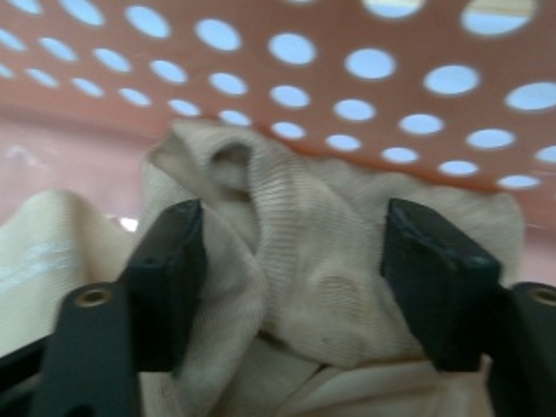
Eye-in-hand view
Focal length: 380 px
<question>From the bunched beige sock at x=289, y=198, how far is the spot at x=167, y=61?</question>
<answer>0.042 m</answer>
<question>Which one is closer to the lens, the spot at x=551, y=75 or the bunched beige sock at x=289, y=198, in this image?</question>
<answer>the spot at x=551, y=75</answer>
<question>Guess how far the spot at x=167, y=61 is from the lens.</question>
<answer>0.086 m</answer>
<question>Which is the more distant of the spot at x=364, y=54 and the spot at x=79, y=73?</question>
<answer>the spot at x=79, y=73</answer>
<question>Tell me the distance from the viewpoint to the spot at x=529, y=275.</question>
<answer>0.111 m</answer>
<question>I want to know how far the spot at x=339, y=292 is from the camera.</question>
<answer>0.085 m</answer>
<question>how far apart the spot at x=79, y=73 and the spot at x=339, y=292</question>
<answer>0.089 m</answer>
